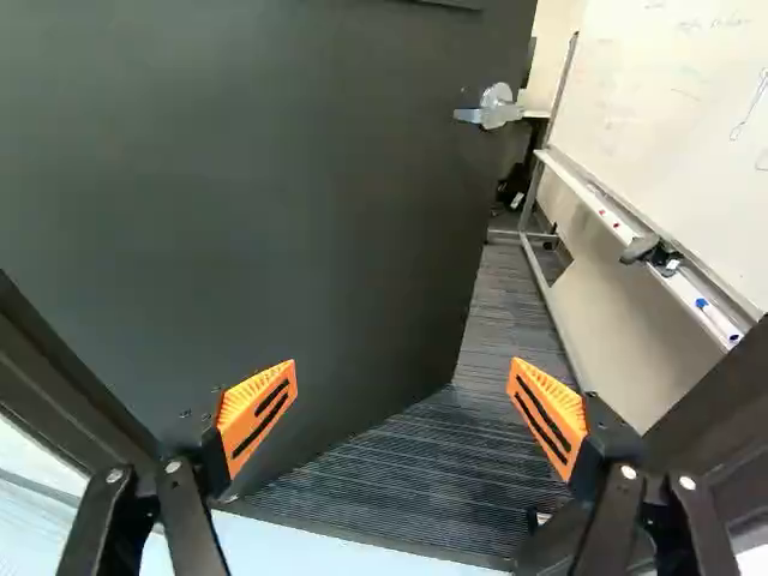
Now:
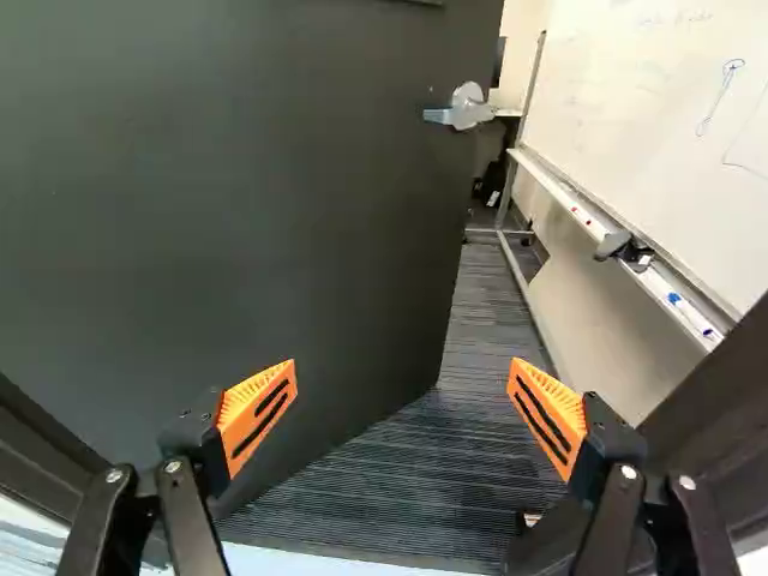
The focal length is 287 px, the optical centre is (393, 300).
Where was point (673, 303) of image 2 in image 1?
[700, 307]
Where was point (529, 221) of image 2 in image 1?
[554, 224]
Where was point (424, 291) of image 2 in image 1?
[445, 287]
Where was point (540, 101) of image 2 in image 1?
[570, 103]
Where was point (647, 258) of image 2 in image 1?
[675, 263]
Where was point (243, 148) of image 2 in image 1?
[287, 143]
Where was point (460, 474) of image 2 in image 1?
[476, 471]
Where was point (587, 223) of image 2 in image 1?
[614, 226]
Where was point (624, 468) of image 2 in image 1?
on the gripper
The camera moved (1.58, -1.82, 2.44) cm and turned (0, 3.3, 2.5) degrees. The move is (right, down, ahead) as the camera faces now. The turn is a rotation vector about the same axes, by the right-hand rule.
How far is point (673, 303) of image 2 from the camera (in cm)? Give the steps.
Same point in image 1: (700, 307)
Lens distortion: too large to triangulate
Estimated depth ≈ 62.4 cm
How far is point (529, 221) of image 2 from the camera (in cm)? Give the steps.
Same point in image 1: (554, 224)
Lens distortion: small
Without the rotation = (554, 224) rotated by (0, -3.3, -2.5) degrees = (530, 220)
Disparity in x = 530 - 529 = 1 px, too small to triangulate
Estimated depth ≈ 233.2 cm
